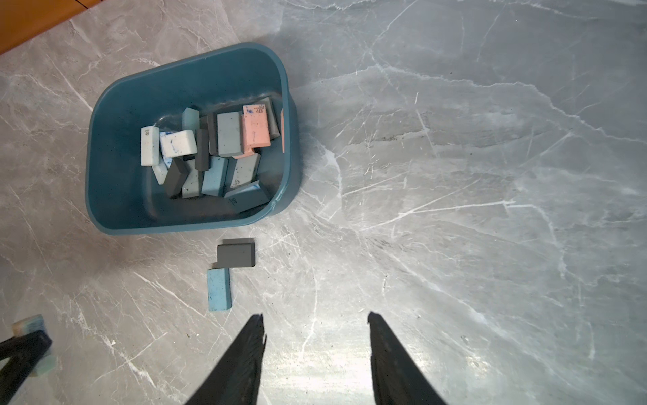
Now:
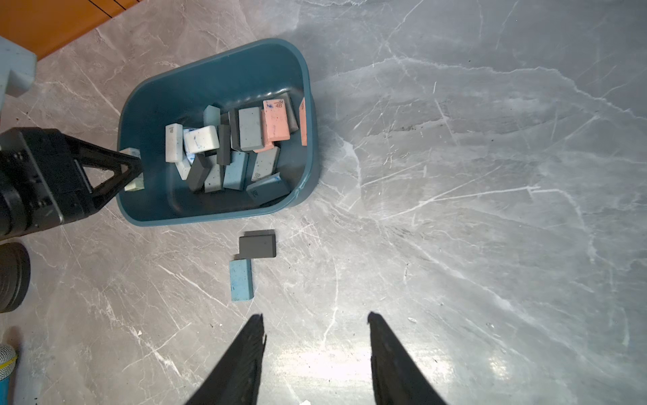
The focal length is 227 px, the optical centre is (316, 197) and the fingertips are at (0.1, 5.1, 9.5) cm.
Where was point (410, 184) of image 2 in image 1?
[390, 195]
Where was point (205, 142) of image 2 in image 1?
[181, 147]
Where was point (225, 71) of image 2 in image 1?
[203, 74]
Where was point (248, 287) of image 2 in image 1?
[225, 297]
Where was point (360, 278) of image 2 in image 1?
[339, 289]
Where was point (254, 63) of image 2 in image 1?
[233, 67]
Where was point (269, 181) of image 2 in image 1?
[248, 189]
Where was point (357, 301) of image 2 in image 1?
[336, 312]
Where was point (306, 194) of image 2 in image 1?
[287, 202]
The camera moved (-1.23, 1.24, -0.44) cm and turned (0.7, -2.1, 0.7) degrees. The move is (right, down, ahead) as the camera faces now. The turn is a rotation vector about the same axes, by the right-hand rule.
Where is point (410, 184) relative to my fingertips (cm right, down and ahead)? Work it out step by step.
Same point in image 1: (390, 195)
Lens distortion: small, but non-square pixels can throw off triangulation
Depth ≈ 23.5 cm
Right of the camera = (x - centre x) * depth / focal length = (410 - 316) * 23.5 / 227 = 9.7 cm
Down from the camera = (y - centre y) * depth / focal length = (184 - 197) * 23.5 / 227 = -1.3 cm
Offset = (right, down, depth) - fingertips = (9.7, -1.3, 23.5) - (0.1, 5.1, 9.5) = (9.6, -6.4, 14.0) cm
Between the fingers? no
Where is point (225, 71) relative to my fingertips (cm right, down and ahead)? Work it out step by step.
Same point in image 1: (203, 74)
Lens distortion: small
With the camera's turn undone = (203, 74) rotated by (-0.7, 2.1, -0.7) degrees = (212, 81)
Shift in x = 212 - 225 = -13 px
Pixels from centre = 212 - 316 = -104 px
Depth = (focal length * move right - pixels from centre * move ahead) / shift = (227 * (-1.23) - (-104) * (-0.44)) / (-13) = (-279.21 - 45.76) / (-13) = -324.97 / (-13) = 25.0 cm
Right of the camera ≈ -10.0 cm
Down from the camera ≈ -12.9 cm
Offset = (right, down, depth) - fingertips = (-10.0, -12.9, 25.0) - (0.1, 5.1, 9.5) = (-10.1, -18.0, 15.5) cm
Between the fingers? no
